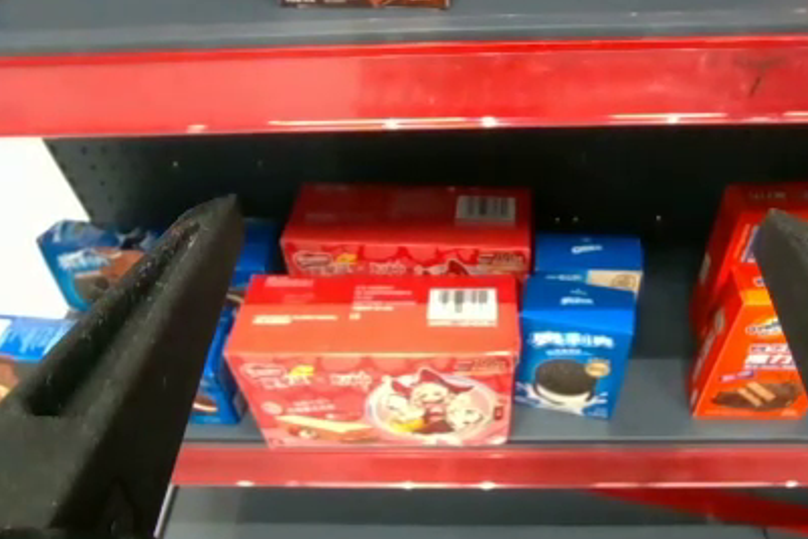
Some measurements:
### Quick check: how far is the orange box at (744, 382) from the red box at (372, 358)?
Around 0.340 meters

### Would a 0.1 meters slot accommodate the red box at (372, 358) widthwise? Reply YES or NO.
NO

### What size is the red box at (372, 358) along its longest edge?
Around 0.238 meters

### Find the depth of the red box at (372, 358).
Around 0.535 meters

